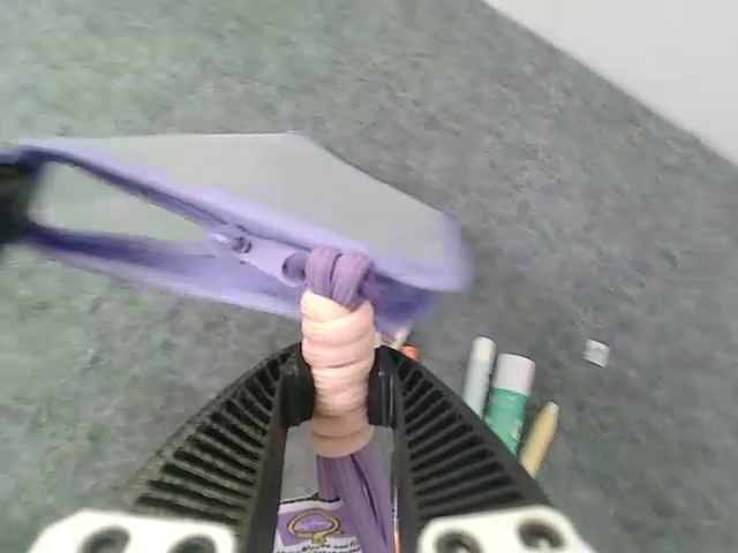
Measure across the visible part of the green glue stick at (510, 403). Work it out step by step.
Physical size ≈ 2.0 cm
Edges: (490, 399), (525, 406)
Size in the image = √((525 − 490)² + (406 − 399)²) = 36 px
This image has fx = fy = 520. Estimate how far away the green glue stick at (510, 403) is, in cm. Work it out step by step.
Distance from the camera = focal length × physical size / size in the image = 520 × 2.0 / 36 = 28.9 cm
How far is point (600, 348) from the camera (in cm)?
33.4
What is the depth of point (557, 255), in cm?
34.9
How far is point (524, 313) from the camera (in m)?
0.336
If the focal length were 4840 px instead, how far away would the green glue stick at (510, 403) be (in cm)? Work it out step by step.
Distance from the camera = focal length × physical size / size in the image = 4840 × 2.0 / 36 = 268.9 cm
